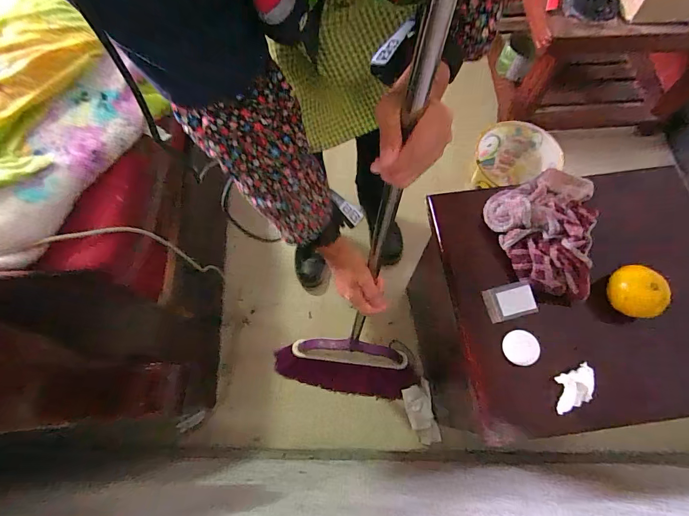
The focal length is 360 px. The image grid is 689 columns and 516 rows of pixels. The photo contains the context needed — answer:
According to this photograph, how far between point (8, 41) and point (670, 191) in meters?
1.62

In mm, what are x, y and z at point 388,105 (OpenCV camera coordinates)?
(39, -137, 327)

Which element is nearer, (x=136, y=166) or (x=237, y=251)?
(x=136, y=166)

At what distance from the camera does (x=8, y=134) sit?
55.7 cm

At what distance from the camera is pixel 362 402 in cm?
94.9

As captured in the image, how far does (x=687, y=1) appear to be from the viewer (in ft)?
2.72

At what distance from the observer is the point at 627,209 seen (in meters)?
1.13

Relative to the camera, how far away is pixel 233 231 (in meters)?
1.08

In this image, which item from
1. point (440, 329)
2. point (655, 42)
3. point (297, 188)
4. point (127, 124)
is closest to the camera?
point (297, 188)

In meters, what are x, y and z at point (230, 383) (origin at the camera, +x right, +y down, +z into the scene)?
(-0.299, 0.330, 0.955)

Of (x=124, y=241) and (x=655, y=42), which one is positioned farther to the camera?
(x=655, y=42)

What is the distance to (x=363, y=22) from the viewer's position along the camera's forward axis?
1.783 feet

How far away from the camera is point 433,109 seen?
31.1cm

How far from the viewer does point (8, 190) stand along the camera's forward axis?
516mm

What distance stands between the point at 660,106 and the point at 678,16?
349 millimetres

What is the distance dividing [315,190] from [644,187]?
118.5 centimetres

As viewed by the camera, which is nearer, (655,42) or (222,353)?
(222,353)

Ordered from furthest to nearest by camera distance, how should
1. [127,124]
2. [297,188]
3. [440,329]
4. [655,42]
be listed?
[655,42]
[440,329]
[127,124]
[297,188]

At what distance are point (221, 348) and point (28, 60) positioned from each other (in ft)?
2.33

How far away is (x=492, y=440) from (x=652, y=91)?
49.55 inches

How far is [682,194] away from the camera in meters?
1.07

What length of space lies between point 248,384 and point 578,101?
4.647ft

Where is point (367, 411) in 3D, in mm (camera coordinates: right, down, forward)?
(60, 394, 935)
